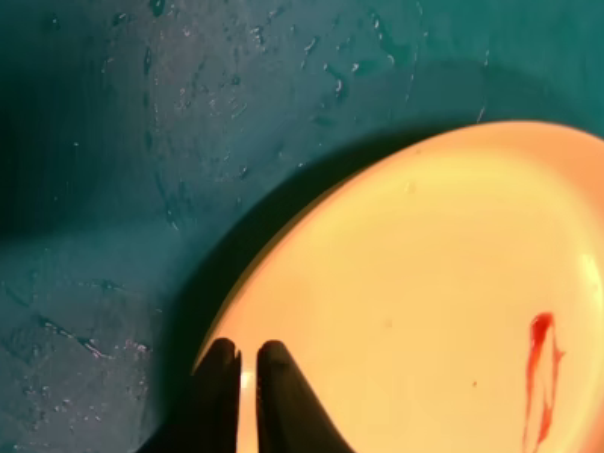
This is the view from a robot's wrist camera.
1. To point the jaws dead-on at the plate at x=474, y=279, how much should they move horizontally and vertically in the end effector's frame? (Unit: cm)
Move 7.3 cm right and 2.2 cm down.
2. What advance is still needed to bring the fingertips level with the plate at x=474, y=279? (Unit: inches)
Something like 2.3 in.
